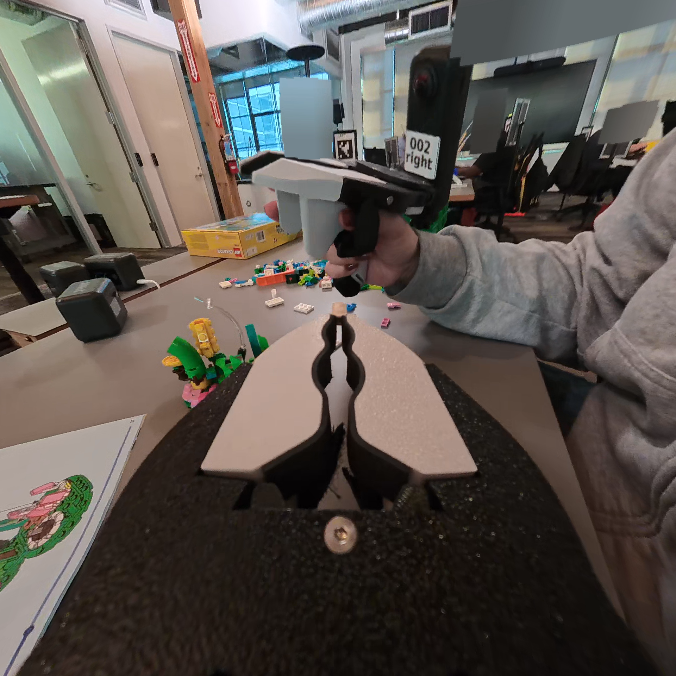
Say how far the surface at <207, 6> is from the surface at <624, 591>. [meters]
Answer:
5.98 m
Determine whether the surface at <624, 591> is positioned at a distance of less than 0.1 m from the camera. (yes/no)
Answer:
no
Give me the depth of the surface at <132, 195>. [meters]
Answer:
3.94 m
